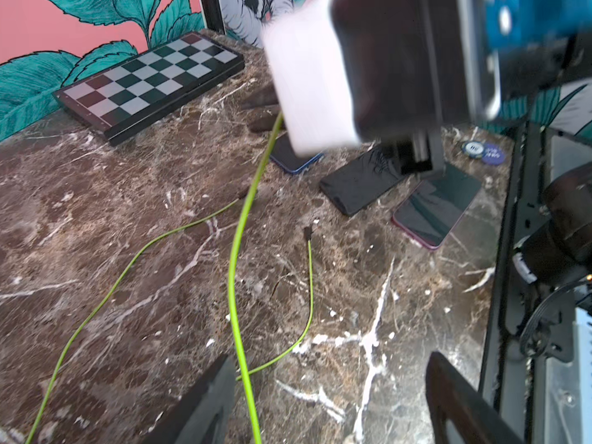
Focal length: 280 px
Lining my fingers up with the dark phone at (427, 215) takes a sideways move of 13.8 cm right.
The approach-axis offset between the TCP and the dark phone at (427, 215) is 28.0 cm.
